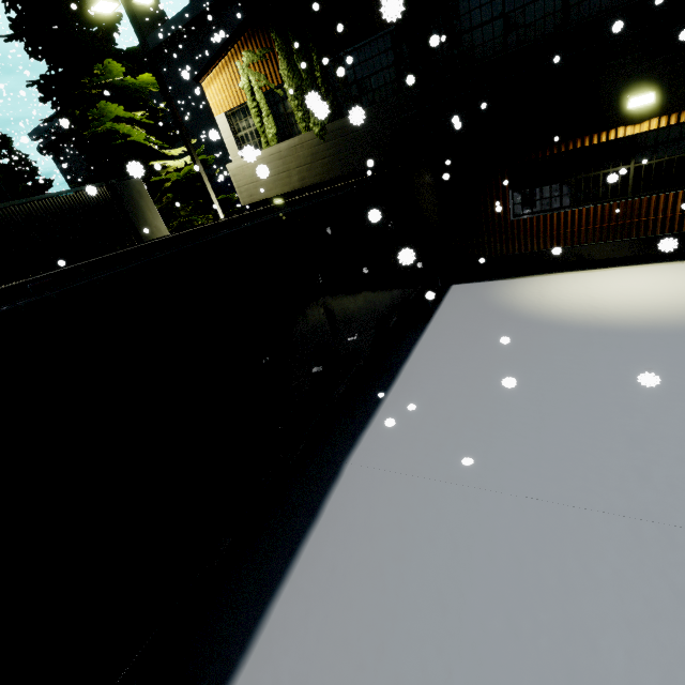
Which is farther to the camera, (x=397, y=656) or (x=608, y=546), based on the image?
(x=608, y=546)

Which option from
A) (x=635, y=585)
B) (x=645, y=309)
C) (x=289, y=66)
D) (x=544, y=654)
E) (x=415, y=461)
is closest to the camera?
(x=544, y=654)

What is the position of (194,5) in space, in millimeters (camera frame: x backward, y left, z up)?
(-23906, 10347, 23495)

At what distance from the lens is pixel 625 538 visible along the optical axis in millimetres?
3447

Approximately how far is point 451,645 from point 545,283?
30.8 ft

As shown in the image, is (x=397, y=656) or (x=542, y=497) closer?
(x=397, y=656)

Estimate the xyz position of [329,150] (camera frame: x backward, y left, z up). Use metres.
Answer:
(-11.00, 0.43, 6.17)

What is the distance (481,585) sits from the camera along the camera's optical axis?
346 cm

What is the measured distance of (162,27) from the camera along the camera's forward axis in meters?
25.6

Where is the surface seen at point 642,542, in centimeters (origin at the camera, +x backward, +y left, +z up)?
(-338, -296, -197)

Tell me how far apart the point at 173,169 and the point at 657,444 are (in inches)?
648

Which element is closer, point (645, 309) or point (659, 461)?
point (659, 461)

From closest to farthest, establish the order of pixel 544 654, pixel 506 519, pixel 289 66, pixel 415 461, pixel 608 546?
pixel 544 654
pixel 608 546
pixel 506 519
pixel 415 461
pixel 289 66

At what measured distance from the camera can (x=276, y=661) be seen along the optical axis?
340 cm

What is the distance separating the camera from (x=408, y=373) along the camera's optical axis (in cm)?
728

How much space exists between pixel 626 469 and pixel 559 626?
2084 millimetres

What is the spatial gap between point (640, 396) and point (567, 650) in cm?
378

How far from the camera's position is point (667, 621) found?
2865mm

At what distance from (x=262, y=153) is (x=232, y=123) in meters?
1.66

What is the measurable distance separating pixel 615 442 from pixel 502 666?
306cm

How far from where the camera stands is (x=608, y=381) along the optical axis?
5.52 meters

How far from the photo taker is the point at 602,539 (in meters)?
3.50

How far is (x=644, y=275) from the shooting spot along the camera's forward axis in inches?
341
